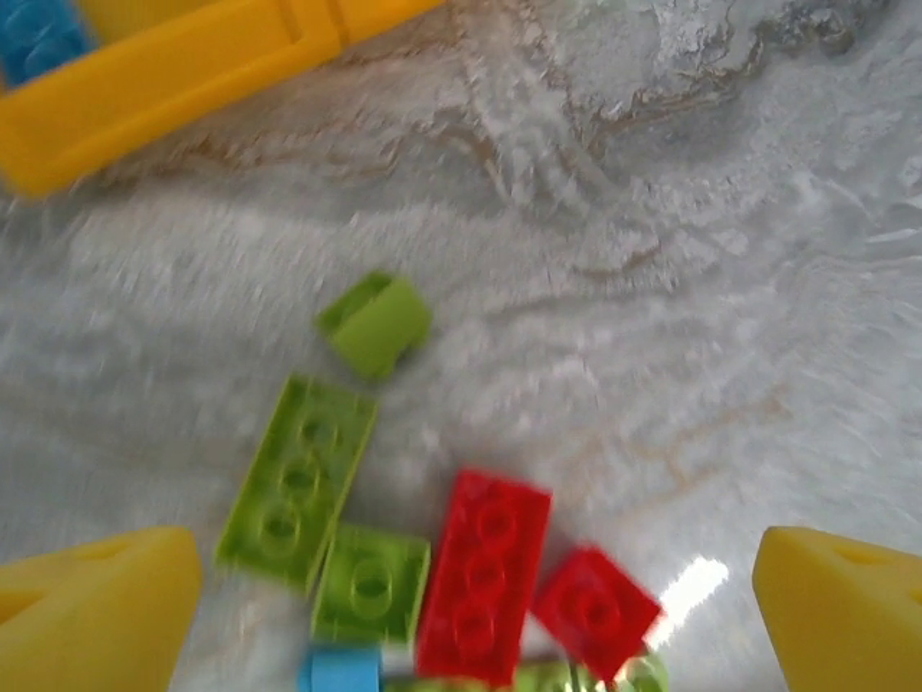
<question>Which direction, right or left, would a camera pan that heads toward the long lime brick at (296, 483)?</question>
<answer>left</answer>
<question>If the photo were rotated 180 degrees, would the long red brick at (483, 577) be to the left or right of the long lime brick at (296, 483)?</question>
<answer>left</answer>
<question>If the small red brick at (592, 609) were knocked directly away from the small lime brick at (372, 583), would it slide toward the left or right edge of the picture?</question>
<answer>right</answer>
